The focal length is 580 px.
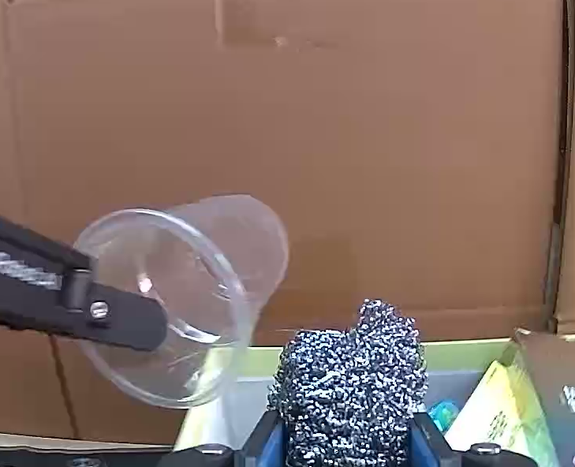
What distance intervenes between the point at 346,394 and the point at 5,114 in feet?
1.015

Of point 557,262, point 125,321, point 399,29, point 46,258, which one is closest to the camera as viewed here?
point 46,258

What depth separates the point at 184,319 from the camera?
164mm

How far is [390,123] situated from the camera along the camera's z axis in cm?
33.7

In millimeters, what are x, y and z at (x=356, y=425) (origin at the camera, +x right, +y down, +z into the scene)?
(15, 43, 126)

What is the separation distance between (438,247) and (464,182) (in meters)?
0.044

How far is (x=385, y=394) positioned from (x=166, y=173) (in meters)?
0.247

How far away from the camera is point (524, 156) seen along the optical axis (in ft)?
1.110

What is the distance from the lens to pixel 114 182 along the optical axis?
0.353m

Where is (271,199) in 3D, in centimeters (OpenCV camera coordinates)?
(-1.0, -2.1, 35.2)

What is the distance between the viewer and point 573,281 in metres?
0.349

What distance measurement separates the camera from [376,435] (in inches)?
4.88

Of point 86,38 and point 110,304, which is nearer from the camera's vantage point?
point 110,304

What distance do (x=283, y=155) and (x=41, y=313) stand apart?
0.240m

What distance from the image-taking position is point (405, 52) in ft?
1.065

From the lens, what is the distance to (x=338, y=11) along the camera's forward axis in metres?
0.319

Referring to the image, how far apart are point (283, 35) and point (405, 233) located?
14.0 cm

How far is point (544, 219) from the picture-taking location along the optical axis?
1.145 feet

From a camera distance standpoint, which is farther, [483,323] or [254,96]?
[483,323]

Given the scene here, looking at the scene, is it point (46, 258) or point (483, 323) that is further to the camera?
point (483, 323)

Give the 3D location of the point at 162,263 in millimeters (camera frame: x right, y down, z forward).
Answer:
(-36, 8, 166)

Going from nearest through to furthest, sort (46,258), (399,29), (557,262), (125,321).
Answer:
(46,258), (125,321), (399,29), (557,262)

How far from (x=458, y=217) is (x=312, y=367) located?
0.768ft
